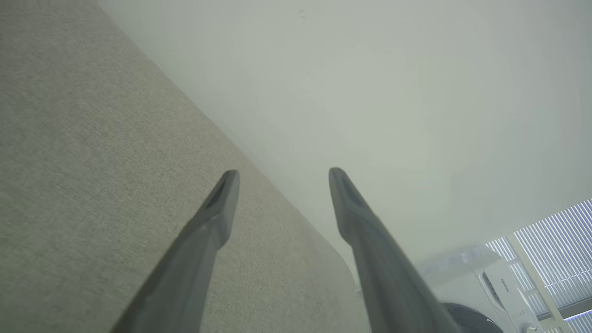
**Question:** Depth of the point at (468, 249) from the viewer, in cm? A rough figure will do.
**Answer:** 104 centimeters.

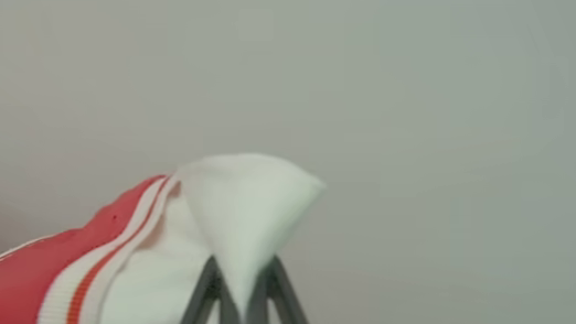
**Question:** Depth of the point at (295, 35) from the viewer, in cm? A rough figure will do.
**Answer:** 23 centimeters.

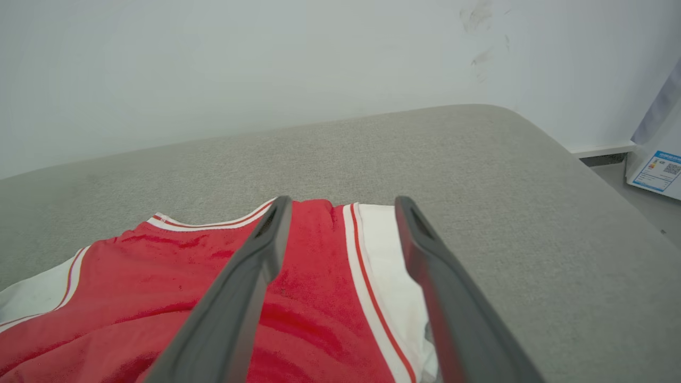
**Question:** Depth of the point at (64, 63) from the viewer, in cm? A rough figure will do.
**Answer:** 52 centimeters.

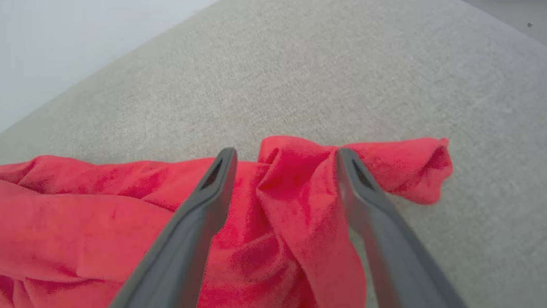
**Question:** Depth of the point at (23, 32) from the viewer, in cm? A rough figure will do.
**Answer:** 45 centimeters.

